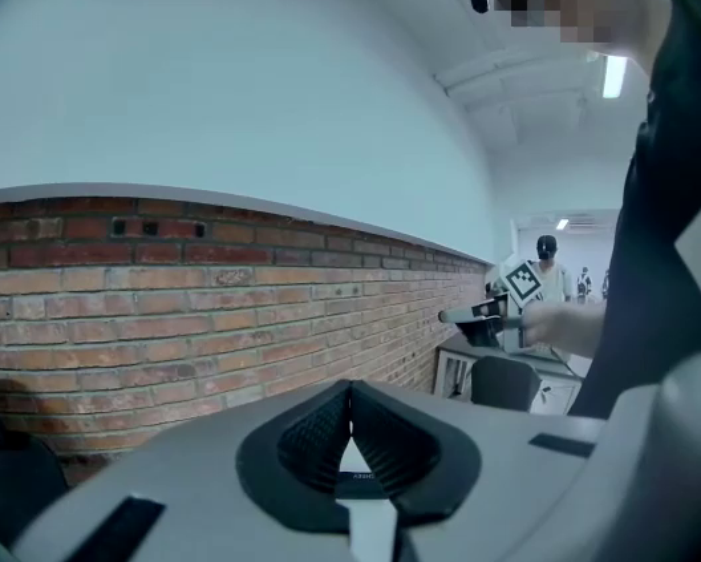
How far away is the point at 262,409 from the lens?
0.237 feet

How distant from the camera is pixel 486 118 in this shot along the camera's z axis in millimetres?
1759

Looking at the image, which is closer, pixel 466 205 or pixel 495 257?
pixel 466 205

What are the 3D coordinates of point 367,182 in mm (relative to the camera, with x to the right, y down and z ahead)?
(55, -315, 606)

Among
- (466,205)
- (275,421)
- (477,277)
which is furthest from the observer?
(477,277)

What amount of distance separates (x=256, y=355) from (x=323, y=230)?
17.81 inches

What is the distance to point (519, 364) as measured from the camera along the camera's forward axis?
88.5cm

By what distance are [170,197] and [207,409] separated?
543 mm

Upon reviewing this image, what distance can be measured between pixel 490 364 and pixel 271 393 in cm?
120.0

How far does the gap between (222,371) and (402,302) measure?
2.811ft

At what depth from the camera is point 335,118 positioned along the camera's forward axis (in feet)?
1.657

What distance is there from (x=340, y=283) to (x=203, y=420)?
0.679 meters

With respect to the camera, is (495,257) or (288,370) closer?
(288,370)

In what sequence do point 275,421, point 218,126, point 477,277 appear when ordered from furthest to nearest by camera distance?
point 477,277 → point 218,126 → point 275,421

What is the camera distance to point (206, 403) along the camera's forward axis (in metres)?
0.418

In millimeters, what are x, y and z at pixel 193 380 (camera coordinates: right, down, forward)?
(-405, 258, 401)

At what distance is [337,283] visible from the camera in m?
0.727

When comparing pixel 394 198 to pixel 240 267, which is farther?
pixel 394 198

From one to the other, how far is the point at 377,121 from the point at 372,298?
2.330 feet

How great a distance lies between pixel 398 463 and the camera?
6.7 centimetres

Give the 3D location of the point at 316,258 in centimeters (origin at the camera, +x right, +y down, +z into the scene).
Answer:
(-11.3, -7.6, 66.0)

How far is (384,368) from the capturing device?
3.112ft

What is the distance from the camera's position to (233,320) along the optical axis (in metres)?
0.481
